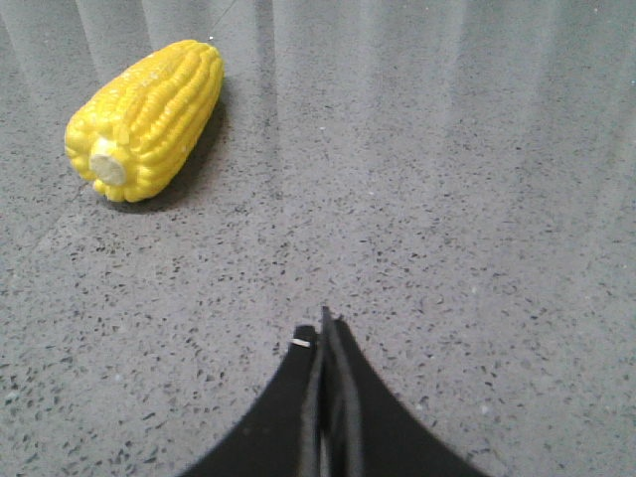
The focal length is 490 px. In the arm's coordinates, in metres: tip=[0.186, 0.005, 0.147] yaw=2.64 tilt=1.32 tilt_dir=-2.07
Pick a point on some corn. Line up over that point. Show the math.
Corn: pixel (131, 138)
Where the gripper would land: (333, 460)
Error right in the picture ~ -0.083 m
Error up in the picture ~ 0.123 m
Picture right, in the arm's axes = (cos(yaw), sin(yaw)) = (cos(2.64), sin(2.64)) = (-0.877, 0.481)
Picture up, in the arm's axes = (-sin(yaw), cos(yaw)) = (-0.481, -0.877)
Move = error right * picture right + error up * picture up = -0.083 * (-0.877, 0.481) + 0.123 * (-0.481, -0.877) = (0.014, -0.148) m
Goal = tip + move = (0.186, 0.005) + (0.014, -0.148) = (0.200, -0.143) m
Distance to move = sqrt(0.014**2 + (-0.148)**2) = 0.149 m
Lined up to begin with (within 0.02 m)? 0.149 >= 0.02, so no
